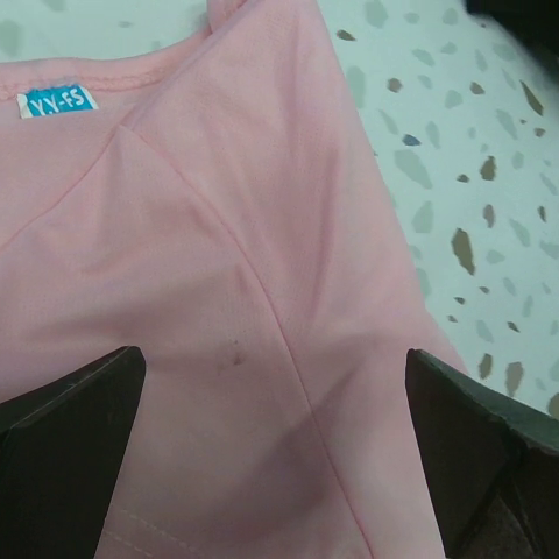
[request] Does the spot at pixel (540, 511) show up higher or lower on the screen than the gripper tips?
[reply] lower
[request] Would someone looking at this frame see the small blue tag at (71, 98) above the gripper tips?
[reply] yes
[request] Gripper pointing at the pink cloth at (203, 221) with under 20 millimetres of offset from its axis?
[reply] no
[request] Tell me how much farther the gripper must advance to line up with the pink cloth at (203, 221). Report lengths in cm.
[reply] 4.8 centimetres
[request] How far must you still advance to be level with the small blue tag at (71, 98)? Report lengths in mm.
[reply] 76 millimetres
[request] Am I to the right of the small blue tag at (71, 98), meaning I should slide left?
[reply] yes
